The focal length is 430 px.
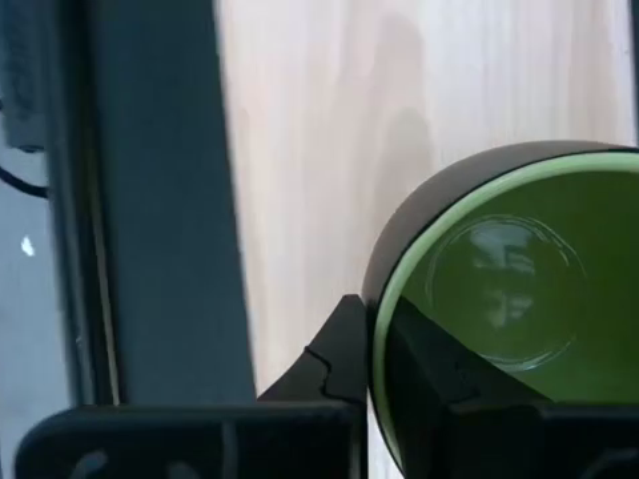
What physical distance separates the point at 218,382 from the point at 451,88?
230 millimetres

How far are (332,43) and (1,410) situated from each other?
1.608m

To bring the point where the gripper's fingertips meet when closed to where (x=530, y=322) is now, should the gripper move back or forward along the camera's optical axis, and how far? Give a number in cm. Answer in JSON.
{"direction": "forward", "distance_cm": 4.3}

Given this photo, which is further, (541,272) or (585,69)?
(585,69)

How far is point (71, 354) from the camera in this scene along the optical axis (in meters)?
0.302

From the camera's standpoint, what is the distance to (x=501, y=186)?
0.269 feet

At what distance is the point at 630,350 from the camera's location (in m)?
0.129

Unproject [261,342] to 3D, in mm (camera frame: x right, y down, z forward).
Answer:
(-31, 57, 236)

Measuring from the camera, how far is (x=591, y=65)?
0.197 meters

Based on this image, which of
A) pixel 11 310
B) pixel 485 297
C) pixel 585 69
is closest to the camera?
pixel 485 297

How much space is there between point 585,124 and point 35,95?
0.343 metres

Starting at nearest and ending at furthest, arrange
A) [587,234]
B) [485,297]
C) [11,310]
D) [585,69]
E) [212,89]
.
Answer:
[587,234] < [485,297] < [585,69] < [212,89] < [11,310]

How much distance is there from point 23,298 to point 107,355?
48.56 inches

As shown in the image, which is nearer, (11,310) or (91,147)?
(91,147)

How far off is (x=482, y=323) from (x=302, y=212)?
11.1cm

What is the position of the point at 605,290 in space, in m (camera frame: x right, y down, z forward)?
(0.094, 0.017, 0.137)

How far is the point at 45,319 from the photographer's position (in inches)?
50.37

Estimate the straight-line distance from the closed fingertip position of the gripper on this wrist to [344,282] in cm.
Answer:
11.7

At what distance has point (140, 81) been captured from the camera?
11.53 inches

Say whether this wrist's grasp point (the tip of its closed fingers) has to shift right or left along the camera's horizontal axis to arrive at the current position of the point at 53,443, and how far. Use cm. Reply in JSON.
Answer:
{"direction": "left", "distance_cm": 3.6}

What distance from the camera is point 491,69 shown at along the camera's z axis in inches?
8.16

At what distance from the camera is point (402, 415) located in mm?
80

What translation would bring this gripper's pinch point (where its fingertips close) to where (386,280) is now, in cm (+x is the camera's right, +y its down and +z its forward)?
(0.0, -1.2, -2.1)

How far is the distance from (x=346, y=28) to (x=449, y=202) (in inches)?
6.66

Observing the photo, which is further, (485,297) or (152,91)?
(152,91)

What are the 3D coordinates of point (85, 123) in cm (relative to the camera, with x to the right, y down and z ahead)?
(-16.0, -8.0, 30.0)

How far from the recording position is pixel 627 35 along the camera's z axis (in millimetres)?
193
